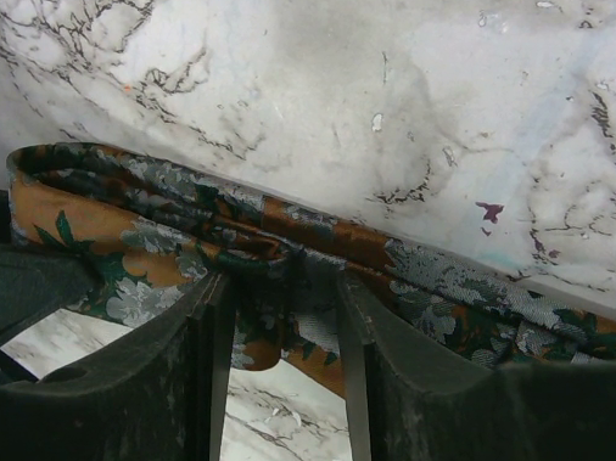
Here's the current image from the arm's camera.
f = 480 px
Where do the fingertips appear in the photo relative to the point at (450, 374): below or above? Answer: above
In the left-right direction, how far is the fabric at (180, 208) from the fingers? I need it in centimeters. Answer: left by 3.5 cm
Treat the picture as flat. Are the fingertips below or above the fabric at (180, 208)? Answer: below
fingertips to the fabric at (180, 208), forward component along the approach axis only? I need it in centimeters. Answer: 2.7 cm
